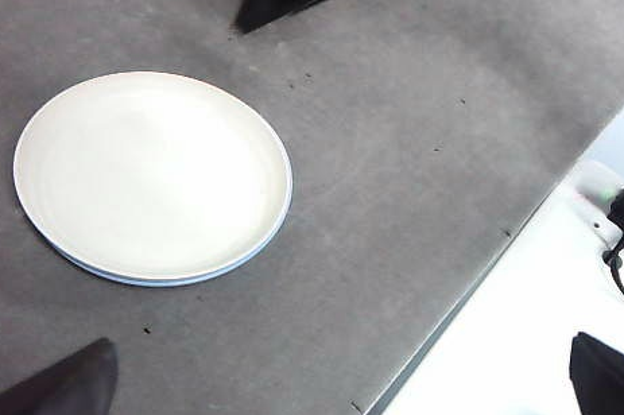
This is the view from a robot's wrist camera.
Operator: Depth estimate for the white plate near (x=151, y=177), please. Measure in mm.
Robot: 501mm
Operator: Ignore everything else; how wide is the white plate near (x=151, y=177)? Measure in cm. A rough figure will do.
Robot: 21cm
